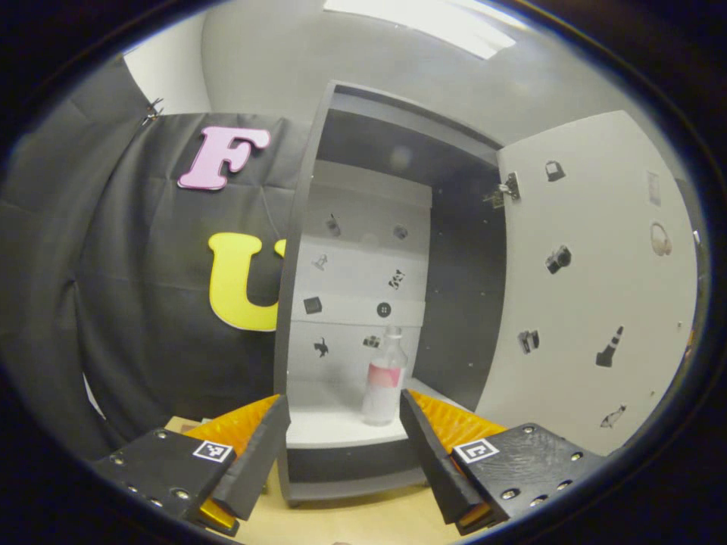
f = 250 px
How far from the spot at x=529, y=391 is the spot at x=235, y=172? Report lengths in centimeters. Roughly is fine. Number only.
104

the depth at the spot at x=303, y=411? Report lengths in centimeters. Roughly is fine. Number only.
38

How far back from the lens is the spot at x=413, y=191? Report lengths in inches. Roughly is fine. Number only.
27

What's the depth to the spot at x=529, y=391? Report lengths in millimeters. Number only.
275

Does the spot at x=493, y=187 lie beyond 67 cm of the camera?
No

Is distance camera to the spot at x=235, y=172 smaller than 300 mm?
No

